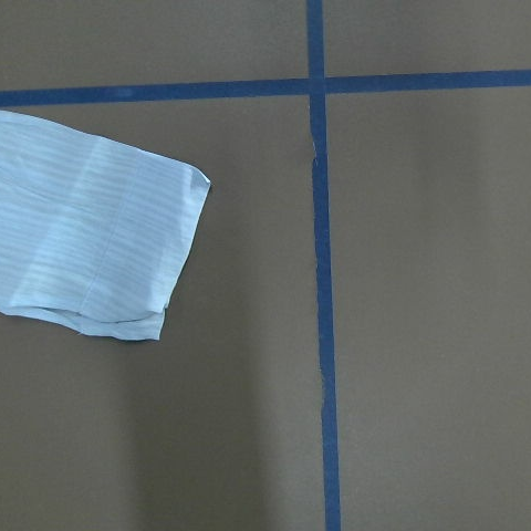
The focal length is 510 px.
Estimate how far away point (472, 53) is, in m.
0.32
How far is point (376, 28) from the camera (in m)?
0.32
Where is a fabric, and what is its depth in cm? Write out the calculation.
Location: (89, 218)
Endpoints: (40, 318), (96, 136)
Span in the image = √((96 - 40)² + (318 - 136)²) = 190 px
Physical span ≈ 12.2 cm
Depth = focal length × physical span / span in the image = 510 × 12.2 / 190 = 32.7 cm
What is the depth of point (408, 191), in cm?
32.7
